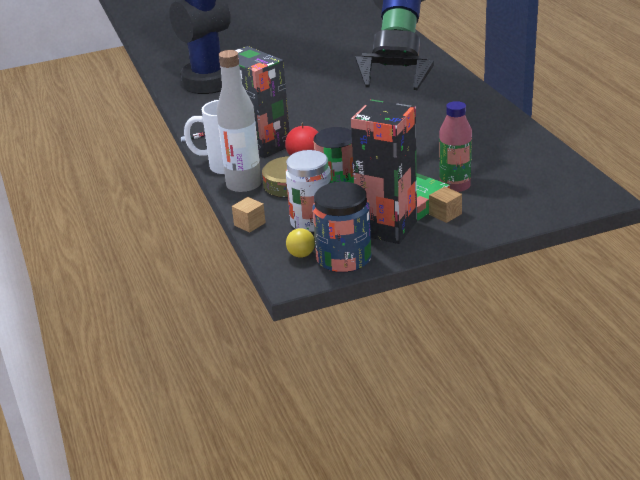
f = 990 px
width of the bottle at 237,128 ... 6 centimeters
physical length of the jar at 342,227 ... 13 centimeters
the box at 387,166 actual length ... 21 centimeters
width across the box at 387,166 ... 9 centimeters
